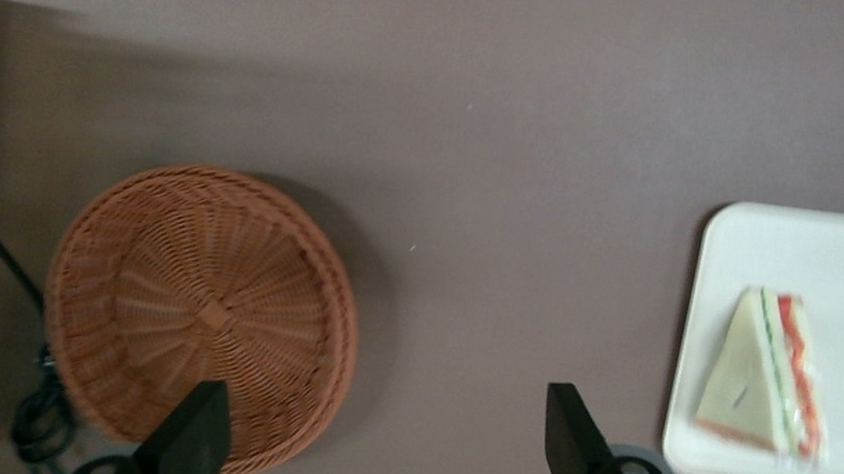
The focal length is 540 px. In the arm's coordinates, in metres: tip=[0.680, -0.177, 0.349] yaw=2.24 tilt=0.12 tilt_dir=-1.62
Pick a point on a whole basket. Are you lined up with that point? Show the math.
Whole basket: pixel (199, 309)
Spot straight below the gripper: (450, 241)
Gap right in the image ≈ -0.242 m
Gap up in the image ≈ -0.065 m
Image right, in the arm's axes = (cos(yaw), sin(yaw)) = (cos(2.24), sin(2.24)) = (-0.620, 0.784)
Image up, in the arm's axes = (-sin(yaw), cos(yaw)) = (-0.784, -0.620)
Move = gap right × image right + gap up × image up = -0.242 × (-0.620, 0.784) + (-0.065) × (-0.784, -0.620) = (0.201, -0.149) m
Goal = tip + move = (0.680, -0.177) + (0.201, -0.149) = (0.881, -0.326) m
Distance to move = √(0.201² + (-0.149)²) = 0.250 m
Lined up (within 0.02 m)? 0.250 ≥ 0.02, so no
